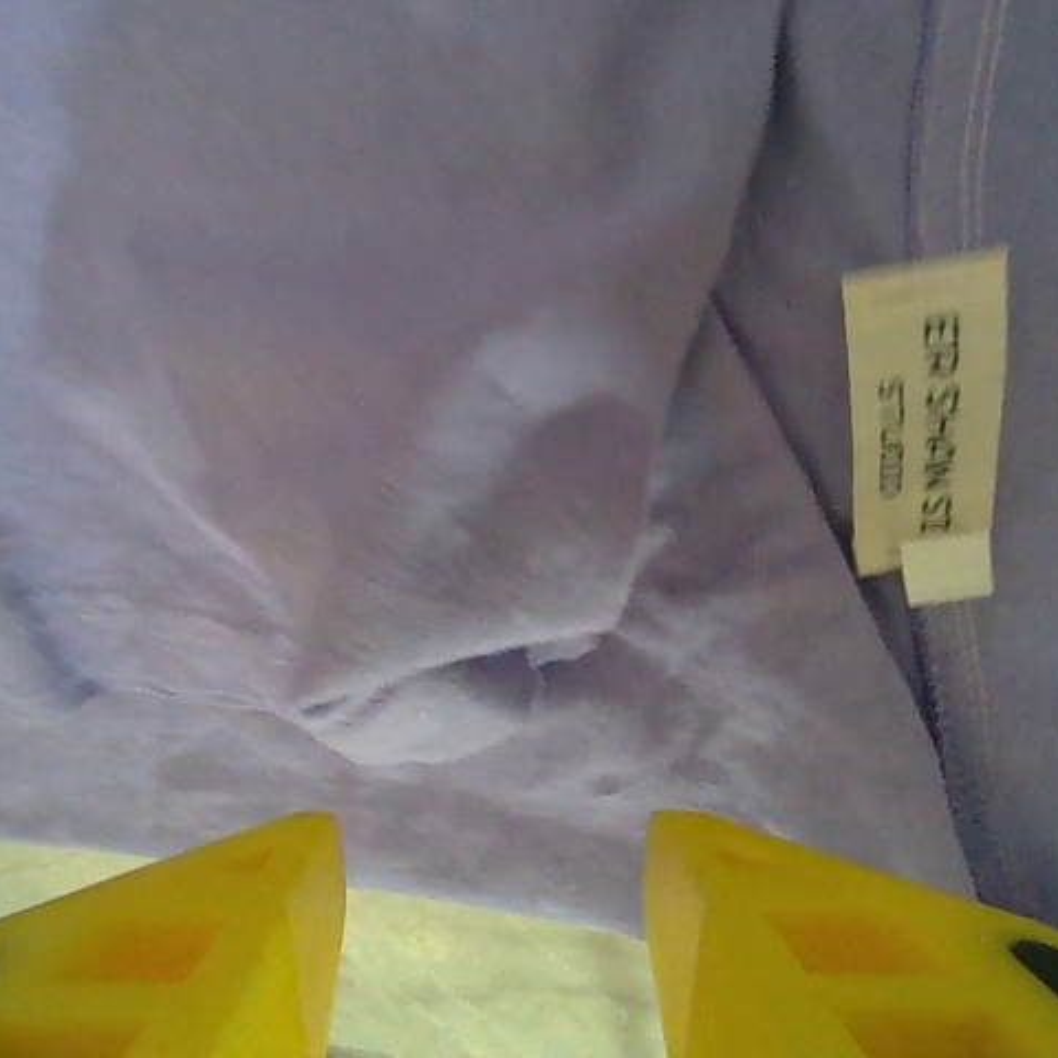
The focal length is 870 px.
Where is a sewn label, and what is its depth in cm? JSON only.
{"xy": [924, 419], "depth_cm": 10.6}
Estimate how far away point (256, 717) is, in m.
0.175
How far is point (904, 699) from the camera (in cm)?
12.4
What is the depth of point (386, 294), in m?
0.120
